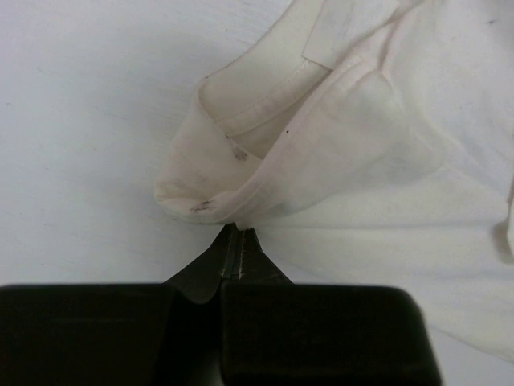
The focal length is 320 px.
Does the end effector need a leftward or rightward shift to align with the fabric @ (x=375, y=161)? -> right
